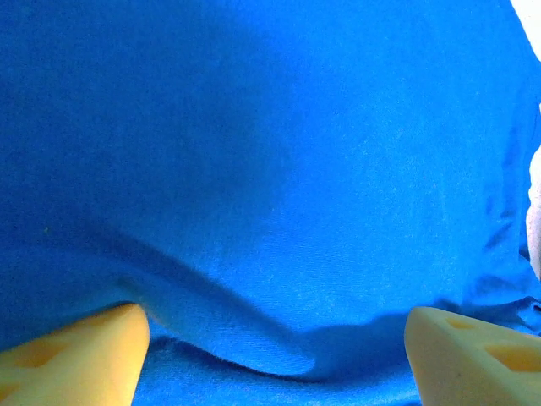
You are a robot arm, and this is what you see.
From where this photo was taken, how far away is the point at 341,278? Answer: 6.0 inches
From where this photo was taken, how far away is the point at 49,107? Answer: 3.1 inches
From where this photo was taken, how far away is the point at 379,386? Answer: 6.5 inches
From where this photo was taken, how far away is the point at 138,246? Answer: 3.6 inches
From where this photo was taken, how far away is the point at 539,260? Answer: 17.4 inches
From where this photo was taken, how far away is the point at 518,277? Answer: 12.9 inches
